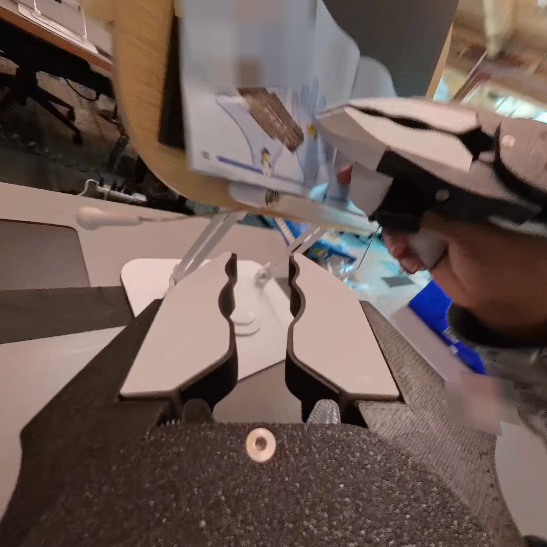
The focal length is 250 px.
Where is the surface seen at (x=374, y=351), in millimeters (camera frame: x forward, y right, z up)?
(75, 30, -23)

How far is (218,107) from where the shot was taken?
11.0cm

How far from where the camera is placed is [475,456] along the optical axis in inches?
2.10

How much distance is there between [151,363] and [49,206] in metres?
0.31

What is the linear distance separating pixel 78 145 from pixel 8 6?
955mm

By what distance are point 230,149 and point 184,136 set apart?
0.069 feet

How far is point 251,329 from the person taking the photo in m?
0.30

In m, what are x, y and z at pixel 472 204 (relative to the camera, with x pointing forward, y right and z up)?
(0.124, 0.096, 0.033)

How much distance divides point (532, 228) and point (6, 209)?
0.41m

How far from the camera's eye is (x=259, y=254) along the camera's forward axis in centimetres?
46.0

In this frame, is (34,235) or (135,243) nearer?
(34,235)

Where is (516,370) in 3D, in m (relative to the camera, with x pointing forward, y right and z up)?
(0.181, 0.170, -0.068)

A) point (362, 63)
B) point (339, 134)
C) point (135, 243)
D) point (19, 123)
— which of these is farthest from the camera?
point (19, 123)

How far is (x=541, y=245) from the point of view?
0.477 feet

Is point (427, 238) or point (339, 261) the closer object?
point (427, 238)

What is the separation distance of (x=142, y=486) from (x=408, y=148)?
0.17 meters

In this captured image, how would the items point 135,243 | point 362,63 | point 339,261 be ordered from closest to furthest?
point 362,63 < point 135,243 < point 339,261

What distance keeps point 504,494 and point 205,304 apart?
530 millimetres

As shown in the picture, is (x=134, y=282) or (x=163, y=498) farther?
(x=134, y=282)

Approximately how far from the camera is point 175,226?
370 mm

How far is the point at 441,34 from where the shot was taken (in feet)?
0.81

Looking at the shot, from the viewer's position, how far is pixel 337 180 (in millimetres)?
192

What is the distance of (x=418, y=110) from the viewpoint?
0.505 ft
